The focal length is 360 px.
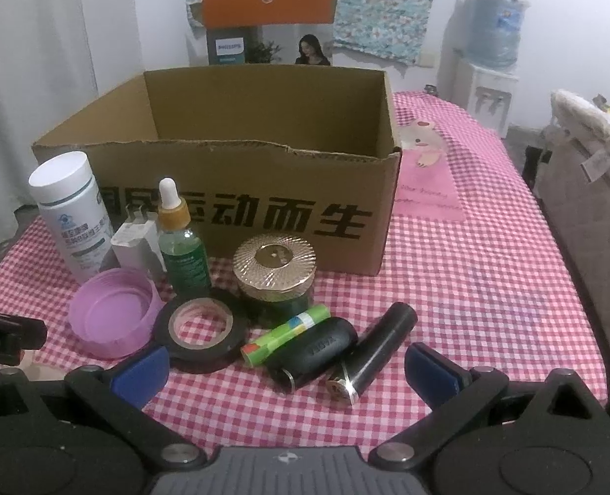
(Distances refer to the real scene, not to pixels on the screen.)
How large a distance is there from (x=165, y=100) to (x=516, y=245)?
44.7 centimetres

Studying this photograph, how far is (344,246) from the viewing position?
0.273 metres

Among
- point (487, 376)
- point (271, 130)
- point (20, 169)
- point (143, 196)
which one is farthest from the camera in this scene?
point (20, 169)

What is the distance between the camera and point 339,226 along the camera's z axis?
0.261 meters

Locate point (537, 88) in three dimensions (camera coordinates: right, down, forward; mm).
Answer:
(1280, -875, 1599)

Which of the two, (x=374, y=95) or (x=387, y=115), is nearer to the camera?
(x=387, y=115)

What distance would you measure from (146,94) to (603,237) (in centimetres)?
75.7

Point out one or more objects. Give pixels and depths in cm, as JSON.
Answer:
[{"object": "dropper bottle", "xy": [181, 238], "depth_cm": 23.9}, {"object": "checked worktop", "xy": [464, 297], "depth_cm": 27.3}, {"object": "open cardboard box", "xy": [242, 199], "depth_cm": 25.8}, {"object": "gold-lidded jar", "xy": [275, 275], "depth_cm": 23.6}, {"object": "tape roll", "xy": [201, 327], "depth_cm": 25.1}]

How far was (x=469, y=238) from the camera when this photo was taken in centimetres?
32.9

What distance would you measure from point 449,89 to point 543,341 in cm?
185.8

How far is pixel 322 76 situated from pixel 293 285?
0.898 ft

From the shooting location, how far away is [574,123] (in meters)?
0.569

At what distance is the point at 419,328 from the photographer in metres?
0.253

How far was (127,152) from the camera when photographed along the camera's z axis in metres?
0.243

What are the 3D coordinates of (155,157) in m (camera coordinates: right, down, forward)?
(-0.106, -0.065, 0.243)

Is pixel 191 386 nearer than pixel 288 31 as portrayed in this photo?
Yes

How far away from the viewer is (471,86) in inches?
59.92

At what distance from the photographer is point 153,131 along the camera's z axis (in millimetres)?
455
